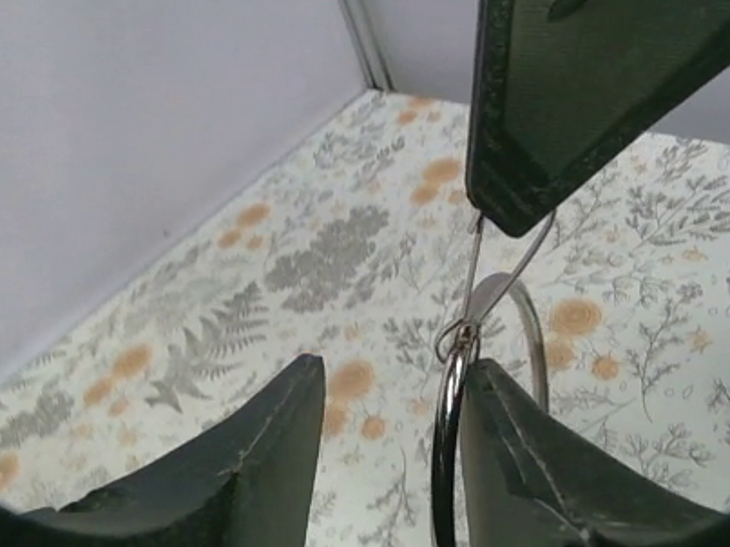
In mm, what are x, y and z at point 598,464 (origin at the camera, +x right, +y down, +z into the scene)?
(30, 24, 87)

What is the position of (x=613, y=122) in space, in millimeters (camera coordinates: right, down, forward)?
(40, -25, 113)

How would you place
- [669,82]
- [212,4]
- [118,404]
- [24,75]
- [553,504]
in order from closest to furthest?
[553,504] < [669,82] < [118,404] < [24,75] < [212,4]

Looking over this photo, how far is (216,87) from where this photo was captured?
827 millimetres

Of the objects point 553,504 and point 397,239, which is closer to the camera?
point 553,504

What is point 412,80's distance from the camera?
0.95 meters

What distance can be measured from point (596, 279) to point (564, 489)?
19.90 inches

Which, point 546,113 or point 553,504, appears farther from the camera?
point 546,113

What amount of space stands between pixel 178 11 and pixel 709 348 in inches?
24.62

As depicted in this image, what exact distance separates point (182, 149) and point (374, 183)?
0.749ft

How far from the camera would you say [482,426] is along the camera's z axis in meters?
0.11

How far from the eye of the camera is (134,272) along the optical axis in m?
0.81

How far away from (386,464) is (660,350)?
21.0cm

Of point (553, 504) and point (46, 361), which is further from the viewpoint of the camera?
point (46, 361)

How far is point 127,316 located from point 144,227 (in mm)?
123

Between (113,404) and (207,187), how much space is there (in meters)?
0.31

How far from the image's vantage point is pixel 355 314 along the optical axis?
0.62 m

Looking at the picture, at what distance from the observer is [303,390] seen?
121 mm

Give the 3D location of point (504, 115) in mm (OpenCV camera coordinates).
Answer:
(23, -26, 114)

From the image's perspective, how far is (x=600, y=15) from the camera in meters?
0.11

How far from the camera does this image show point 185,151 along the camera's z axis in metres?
0.82

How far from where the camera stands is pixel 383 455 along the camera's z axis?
19.67 inches

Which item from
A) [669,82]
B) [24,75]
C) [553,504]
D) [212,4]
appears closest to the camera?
[553,504]
